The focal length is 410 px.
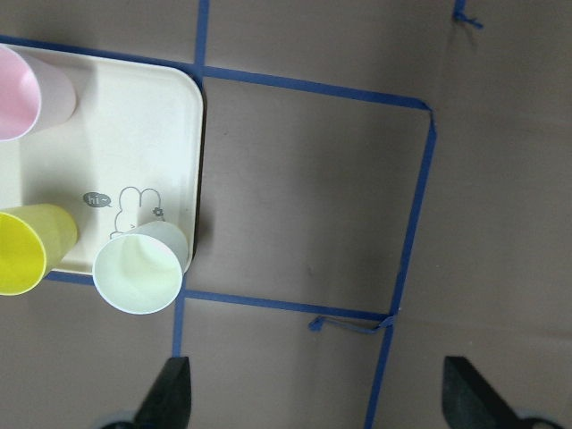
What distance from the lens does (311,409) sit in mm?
501

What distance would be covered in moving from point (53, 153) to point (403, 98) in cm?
35.4

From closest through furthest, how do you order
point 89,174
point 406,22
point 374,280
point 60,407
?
point 406,22 → point 89,174 → point 374,280 → point 60,407

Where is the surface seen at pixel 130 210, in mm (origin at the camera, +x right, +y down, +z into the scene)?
(-164, -6, 432)

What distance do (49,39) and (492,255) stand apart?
502mm

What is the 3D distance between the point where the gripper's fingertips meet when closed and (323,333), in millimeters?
326

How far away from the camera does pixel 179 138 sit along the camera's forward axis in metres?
0.41

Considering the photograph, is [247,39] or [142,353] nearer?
[247,39]

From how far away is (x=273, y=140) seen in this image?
42.0 cm

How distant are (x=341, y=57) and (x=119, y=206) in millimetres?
270

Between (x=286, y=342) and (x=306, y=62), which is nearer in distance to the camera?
(x=306, y=62)

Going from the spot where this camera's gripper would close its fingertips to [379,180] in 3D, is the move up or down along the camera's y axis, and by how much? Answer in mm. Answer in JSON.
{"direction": "up", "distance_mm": 94}

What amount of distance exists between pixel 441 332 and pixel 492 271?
92mm

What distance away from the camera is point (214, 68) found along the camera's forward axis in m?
0.40

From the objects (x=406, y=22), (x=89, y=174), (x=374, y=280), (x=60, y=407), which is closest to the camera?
(x=406, y=22)

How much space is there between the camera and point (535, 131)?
1.392ft

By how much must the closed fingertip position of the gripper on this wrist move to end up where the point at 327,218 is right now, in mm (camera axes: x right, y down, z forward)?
(29, -55, 281)

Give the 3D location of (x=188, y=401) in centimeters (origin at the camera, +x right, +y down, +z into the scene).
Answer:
(-3.4, 6.3, 14.0)

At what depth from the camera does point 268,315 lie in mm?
467

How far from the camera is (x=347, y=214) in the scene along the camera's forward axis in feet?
1.45

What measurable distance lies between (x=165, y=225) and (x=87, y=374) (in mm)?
217

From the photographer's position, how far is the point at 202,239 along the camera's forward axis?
44.4cm

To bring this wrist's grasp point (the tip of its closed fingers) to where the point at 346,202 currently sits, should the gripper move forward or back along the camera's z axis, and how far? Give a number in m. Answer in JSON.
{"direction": "forward", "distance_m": 0.277}

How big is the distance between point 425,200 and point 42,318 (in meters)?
0.44

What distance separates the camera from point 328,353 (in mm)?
482

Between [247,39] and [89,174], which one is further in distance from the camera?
[89,174]

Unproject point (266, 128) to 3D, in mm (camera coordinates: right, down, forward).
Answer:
(-22, -88, 416)
